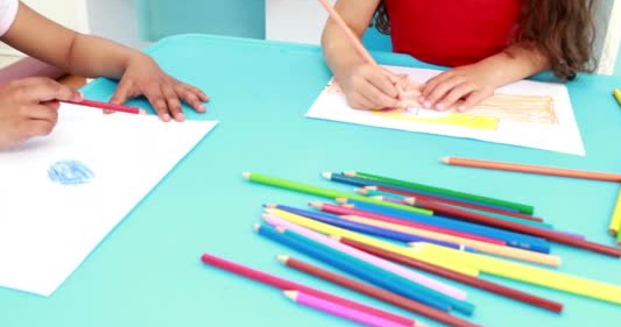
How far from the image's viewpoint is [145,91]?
71cm

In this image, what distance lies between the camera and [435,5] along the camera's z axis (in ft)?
3.41

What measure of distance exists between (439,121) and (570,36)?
34 cm

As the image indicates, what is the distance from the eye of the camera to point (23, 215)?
479 millimetres

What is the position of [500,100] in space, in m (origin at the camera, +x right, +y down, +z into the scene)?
(0.23, -0.08, 0.76)

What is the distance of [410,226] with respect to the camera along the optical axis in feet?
1.57

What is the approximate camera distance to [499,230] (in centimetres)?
47

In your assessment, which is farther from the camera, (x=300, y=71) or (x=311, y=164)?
(x=300, y=71)

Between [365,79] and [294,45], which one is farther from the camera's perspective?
[294,45]

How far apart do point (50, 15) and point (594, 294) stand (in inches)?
77.5

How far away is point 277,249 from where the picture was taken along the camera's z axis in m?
0.46

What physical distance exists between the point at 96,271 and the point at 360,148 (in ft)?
0.95

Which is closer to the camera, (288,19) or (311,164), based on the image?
(311,164)

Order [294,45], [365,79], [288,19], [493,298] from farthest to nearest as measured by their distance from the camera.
[288,19]
[294,45]
[365,79]
[493,298]

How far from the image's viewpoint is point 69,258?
1.44 feet

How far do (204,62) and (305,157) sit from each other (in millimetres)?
320

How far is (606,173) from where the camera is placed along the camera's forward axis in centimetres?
58

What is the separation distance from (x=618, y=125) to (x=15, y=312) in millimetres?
634

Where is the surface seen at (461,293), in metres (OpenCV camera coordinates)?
(0.10, 0.09, 0.41)

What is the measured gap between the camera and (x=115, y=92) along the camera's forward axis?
0.71 m

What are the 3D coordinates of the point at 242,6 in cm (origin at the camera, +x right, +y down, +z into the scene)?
(-20, -48, 186)

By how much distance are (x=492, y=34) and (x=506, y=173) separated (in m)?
0.51

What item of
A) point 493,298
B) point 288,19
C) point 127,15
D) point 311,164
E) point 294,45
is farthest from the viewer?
point 127,15
